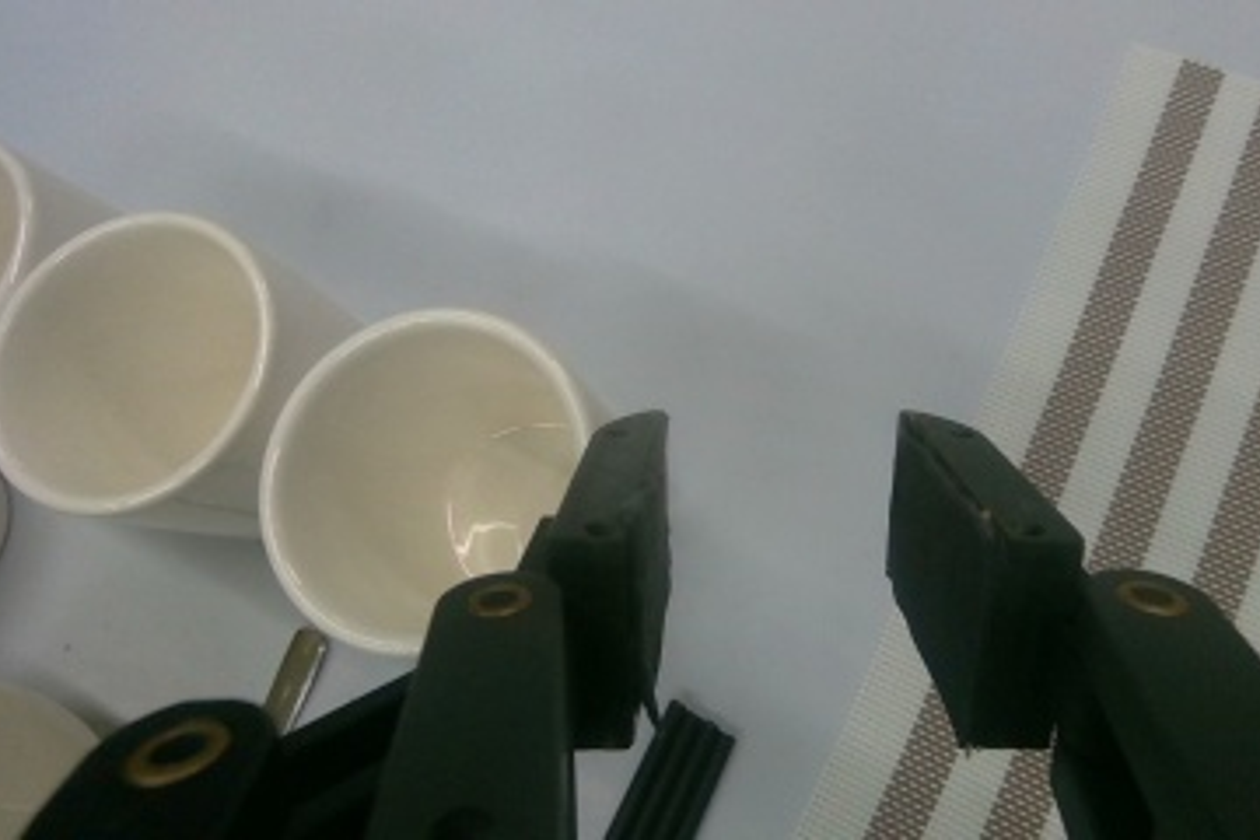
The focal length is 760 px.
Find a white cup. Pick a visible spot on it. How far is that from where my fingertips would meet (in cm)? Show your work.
Where the fingertips would meet: pixel (774, 466), depth ≈ 11.2 cm
White cup: pixel (159, 337), depth ≈ 17.6 cm
Ahead = object depth − fingertip depth = 17.6 − 11.2 = 6.4 cm
Right of the fingertips ≈ -13.8 cm
Down from the fingertips ≈ -2.6 cm
Straight-line distance = √(ahead² + right² + down²) = √(6.4² + (-13.8)² + (-2.6)²) = 15.4 cm
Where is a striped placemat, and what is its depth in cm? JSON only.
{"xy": [1223, 400], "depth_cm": 18.6}
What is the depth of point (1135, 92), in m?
0.208
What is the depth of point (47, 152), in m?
0.254
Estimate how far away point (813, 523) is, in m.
0.192
